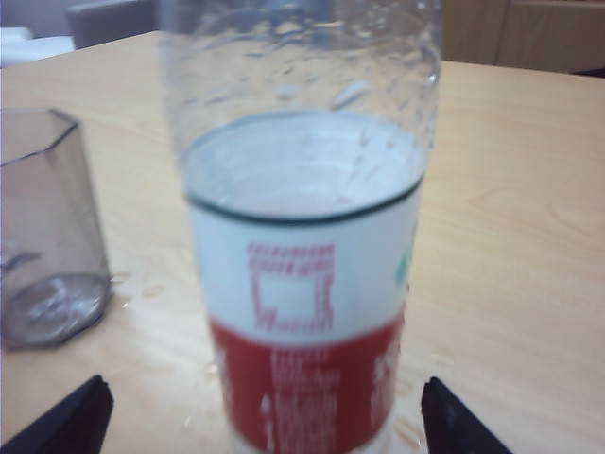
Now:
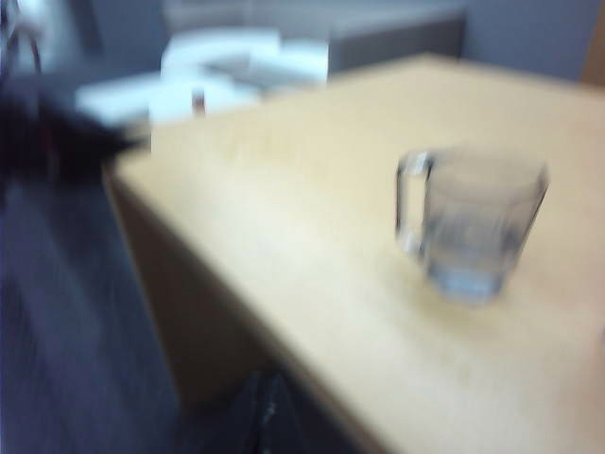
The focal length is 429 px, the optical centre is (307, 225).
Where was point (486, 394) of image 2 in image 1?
out of view
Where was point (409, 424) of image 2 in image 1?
out of view
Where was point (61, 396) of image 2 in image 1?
out of view
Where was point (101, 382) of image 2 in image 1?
out of view
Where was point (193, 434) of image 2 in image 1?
out of view
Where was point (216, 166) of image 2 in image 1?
out of view
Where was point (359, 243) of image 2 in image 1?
out of view
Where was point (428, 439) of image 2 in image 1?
out of view
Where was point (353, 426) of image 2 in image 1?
out of view
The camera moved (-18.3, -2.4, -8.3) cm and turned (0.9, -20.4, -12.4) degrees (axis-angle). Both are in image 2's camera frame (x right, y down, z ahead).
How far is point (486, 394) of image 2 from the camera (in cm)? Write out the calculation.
Same point in image 1: out of view, so can't triangulate
Estimated depth ≈ 27.5 cm
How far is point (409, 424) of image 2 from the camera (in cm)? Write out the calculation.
Same point in image 1: out of view, so can't triangulate
Estimated depth ≈ 25.9 cm
